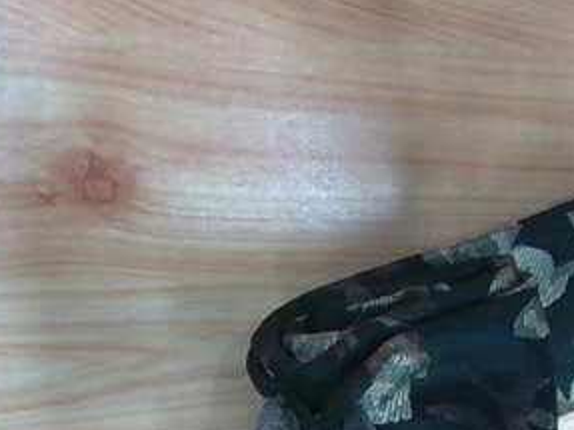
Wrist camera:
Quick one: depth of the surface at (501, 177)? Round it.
0.18 metres
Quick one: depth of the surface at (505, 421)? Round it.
0.16 metres
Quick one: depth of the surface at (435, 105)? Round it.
0.17 metres
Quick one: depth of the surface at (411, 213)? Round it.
0.18 metres
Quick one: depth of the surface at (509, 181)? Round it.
0.18 metres
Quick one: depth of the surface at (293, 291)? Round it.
0.17 metres
